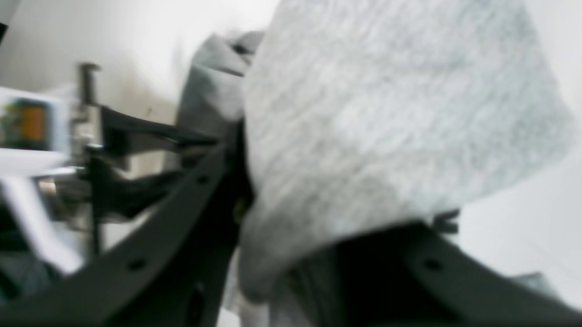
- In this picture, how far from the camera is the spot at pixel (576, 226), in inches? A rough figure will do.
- 7 in
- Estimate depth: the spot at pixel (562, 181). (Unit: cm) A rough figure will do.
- 17 cm
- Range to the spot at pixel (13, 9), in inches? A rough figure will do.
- 22 in
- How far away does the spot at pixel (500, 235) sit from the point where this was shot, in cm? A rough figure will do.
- 18 cm
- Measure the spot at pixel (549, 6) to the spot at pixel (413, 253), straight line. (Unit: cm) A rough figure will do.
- 20 cm
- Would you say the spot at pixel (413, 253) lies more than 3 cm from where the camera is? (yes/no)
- Yes
